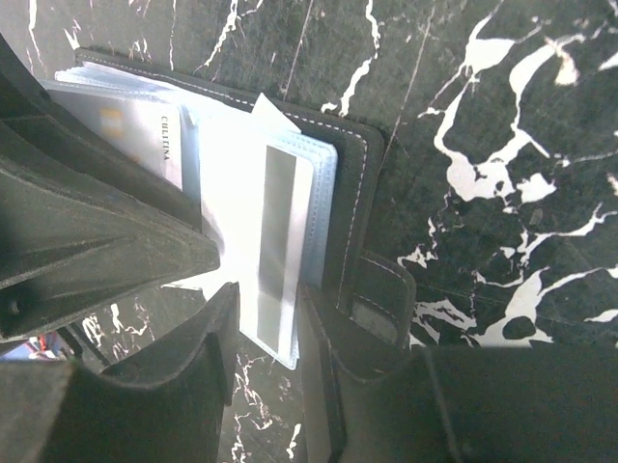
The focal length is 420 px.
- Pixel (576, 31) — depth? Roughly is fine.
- Somewhere near 9 cm.
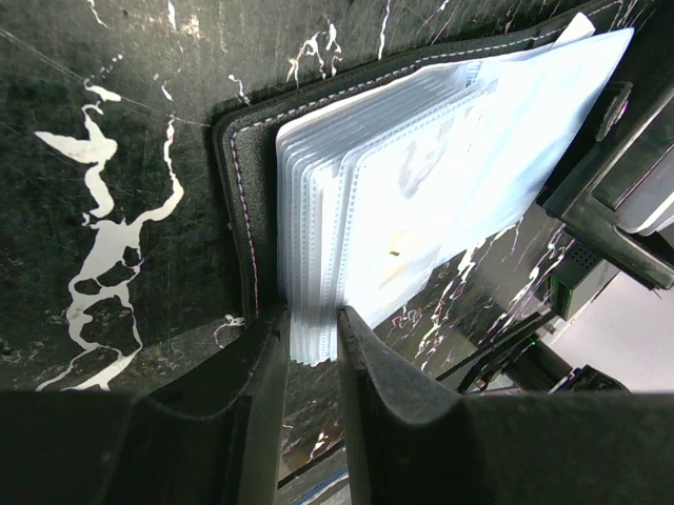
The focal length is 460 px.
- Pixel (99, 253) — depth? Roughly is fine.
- Somewhere near 10 cm.
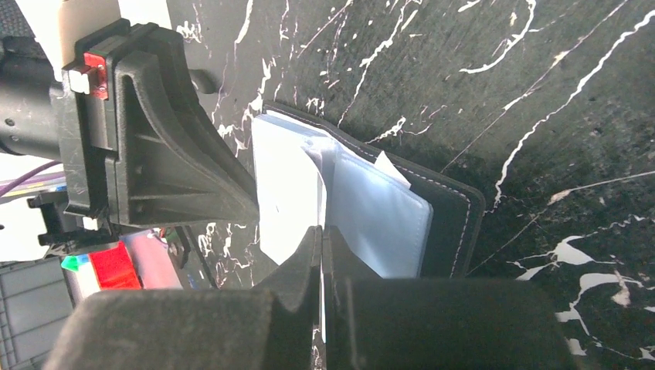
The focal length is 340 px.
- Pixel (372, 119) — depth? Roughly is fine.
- Somewhere near 16 cm.
